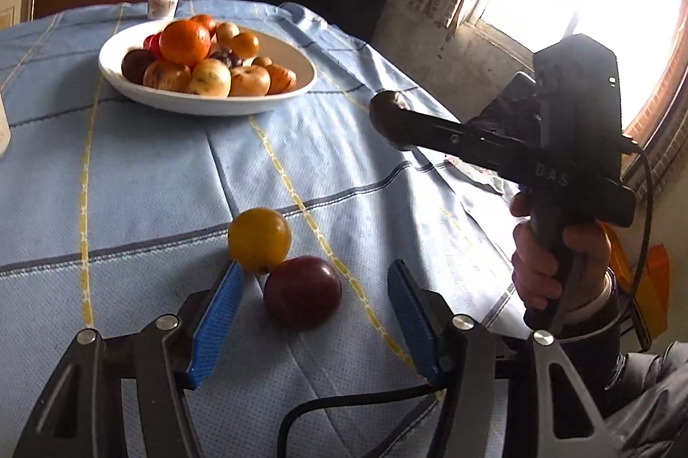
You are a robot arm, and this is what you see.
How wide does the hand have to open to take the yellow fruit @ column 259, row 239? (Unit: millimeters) about 36 mm
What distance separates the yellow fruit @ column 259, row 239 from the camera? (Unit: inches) about 5.9 in
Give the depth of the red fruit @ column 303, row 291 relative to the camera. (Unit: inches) about 5.2 in
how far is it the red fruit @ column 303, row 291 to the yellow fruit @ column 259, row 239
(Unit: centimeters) about 3.7 cm
